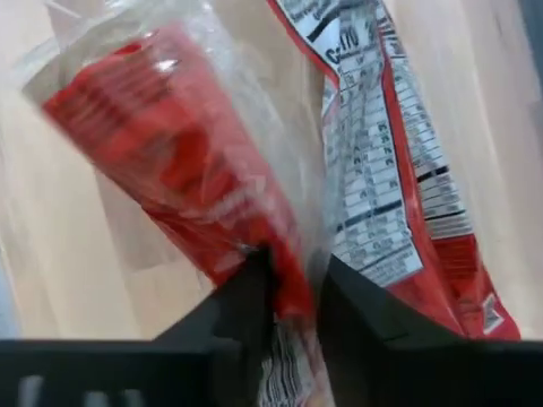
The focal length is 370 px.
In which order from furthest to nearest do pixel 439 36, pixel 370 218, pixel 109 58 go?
1. pixel 439 36
2. pixel 370 218
3. pixel 109 58

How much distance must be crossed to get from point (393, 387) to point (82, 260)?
0.525 ft

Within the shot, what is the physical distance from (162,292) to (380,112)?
0.422ft

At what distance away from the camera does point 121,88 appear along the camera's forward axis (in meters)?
0.08

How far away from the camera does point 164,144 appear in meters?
0.09

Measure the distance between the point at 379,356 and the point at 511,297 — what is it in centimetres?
15.0

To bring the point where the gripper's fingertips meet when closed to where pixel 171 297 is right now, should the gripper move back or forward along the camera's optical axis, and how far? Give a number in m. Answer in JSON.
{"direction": "forward", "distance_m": 0.067}

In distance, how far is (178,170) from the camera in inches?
3.42

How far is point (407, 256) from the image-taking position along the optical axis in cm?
10.9

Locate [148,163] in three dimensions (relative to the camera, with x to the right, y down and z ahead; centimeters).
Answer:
(-2.9, -1.0, 8.6)

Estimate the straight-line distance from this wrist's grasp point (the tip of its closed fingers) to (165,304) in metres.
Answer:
0.09

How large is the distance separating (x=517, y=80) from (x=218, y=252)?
0.17m

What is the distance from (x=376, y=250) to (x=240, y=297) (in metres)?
0.05

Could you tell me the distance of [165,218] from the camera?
92 millimetres

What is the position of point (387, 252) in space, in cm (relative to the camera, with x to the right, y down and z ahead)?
(3.4, 1.4, 10.9)

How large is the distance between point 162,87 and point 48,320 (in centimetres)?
15.1

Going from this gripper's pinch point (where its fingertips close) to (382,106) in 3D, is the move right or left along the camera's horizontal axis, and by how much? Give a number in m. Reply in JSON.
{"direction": "right", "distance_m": 0.029}

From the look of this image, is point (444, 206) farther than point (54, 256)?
No

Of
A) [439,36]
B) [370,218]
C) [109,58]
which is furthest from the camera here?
[439,36]

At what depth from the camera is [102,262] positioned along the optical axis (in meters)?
0.17

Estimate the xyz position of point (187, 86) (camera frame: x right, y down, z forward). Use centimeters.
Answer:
(-2.0, -2.8, 8.7)

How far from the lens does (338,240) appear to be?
0.351ft

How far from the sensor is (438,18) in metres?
0.17

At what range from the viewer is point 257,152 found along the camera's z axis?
0.09 metres

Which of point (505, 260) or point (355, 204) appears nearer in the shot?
point (355, 204)

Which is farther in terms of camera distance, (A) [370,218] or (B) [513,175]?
(B) [513,175]

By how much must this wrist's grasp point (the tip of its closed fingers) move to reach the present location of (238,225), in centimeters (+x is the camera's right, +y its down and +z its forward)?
(-1.3, -1.4, -2.0)
